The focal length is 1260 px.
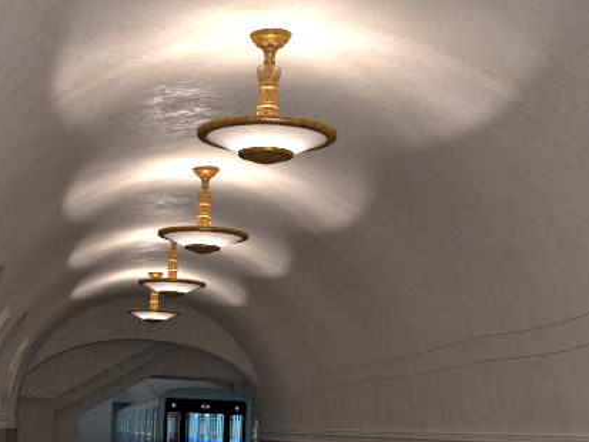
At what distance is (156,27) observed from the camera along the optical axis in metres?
8.74

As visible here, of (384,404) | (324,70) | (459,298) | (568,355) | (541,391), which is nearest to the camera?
(324,70)

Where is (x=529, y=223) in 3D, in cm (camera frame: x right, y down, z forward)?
(187, 3, 1053)

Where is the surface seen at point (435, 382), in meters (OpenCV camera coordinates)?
(1.61, 1.86, 14.72)

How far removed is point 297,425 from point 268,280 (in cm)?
487

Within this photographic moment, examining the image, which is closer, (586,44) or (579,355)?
(586,44)

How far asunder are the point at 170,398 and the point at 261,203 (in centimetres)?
1438

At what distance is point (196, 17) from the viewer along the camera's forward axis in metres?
8.78

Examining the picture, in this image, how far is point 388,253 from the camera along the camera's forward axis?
46.8ft

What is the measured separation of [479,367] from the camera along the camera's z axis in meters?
13.1

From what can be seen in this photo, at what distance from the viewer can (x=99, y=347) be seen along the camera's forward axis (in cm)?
2861

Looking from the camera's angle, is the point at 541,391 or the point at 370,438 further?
the point at 370,438

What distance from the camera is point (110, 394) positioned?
30.0 meters

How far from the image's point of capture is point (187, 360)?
30457 millimetres

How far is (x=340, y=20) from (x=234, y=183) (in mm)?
5943

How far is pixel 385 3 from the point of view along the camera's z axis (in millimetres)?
8537

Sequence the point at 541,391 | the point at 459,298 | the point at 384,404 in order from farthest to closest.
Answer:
1. the point at 384,404
2. the point at 459,298
3. the point at 541,391

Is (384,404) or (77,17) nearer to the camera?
(77,17)

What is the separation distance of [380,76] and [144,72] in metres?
1.80

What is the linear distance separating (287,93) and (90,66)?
2.38m

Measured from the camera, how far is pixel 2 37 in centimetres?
715

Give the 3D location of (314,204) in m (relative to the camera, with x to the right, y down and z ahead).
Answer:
(0.22, -0.18, 14.58)

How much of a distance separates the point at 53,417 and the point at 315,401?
9.22m
